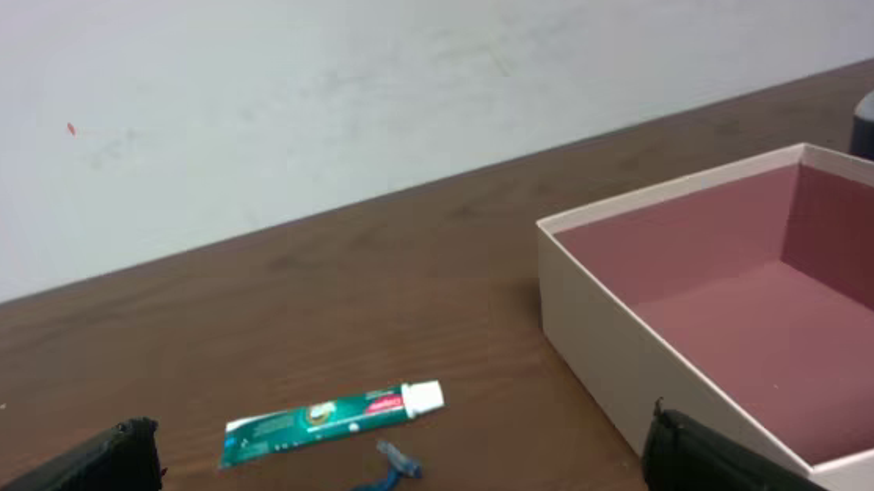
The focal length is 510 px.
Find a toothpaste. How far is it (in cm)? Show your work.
Location: (267, 433)
Endpoints: (224, 445), (440, 390)
Apparent size = sqrt((440 - 224)^2 + (445 - 390)^2) = 223 px
Actual size ≈ 14.3 cm
Depth = focal length * actual size / apparent size = 510 * 14.3 / 223 = 32.7 cm
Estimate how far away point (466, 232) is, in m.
0.51
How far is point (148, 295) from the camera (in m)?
0.53
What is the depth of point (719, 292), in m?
0.36
